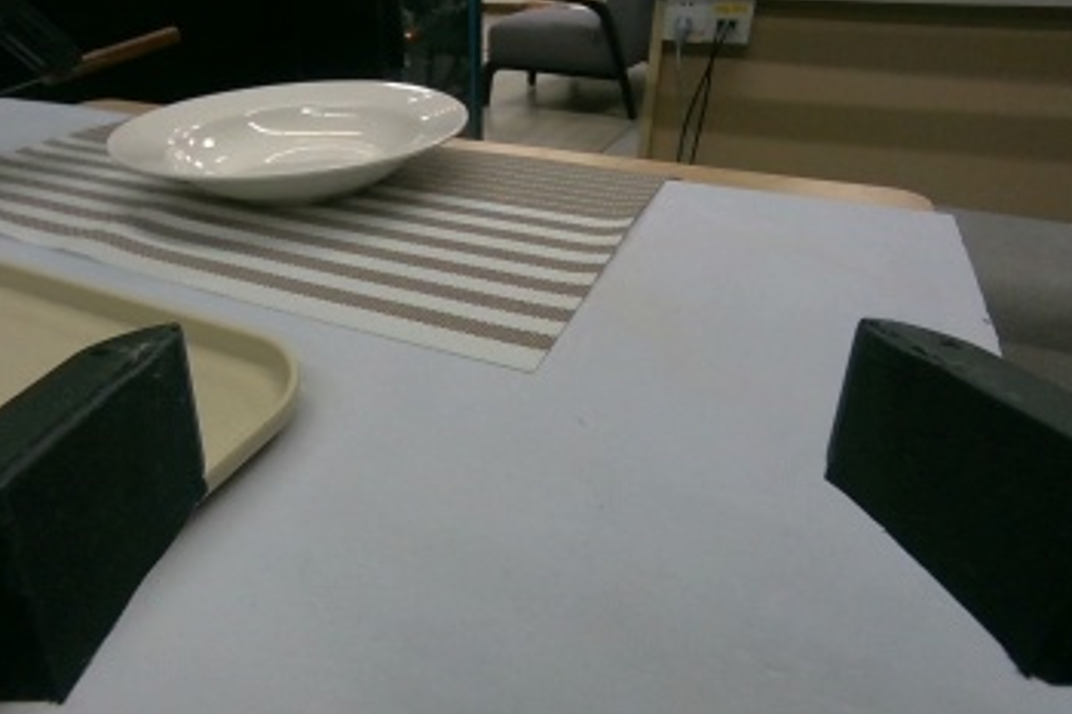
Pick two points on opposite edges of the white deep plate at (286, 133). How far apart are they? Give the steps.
Real size ≈ 19.6 cm
Opposite edges: (109, 155), (460, 130)
Apparent size = √((460 − 109)² + (155 − 130)²) = 352 px
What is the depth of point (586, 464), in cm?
19.8
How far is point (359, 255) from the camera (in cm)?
32.7
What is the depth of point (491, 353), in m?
0.250
